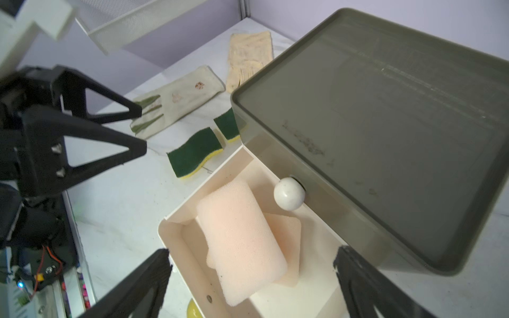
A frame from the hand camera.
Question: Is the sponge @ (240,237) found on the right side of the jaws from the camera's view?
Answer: Nope

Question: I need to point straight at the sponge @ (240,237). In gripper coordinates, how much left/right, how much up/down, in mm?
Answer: 14 mm to the left / 77 mm down.

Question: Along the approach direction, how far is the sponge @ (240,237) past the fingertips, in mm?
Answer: Approx. 78 mm.

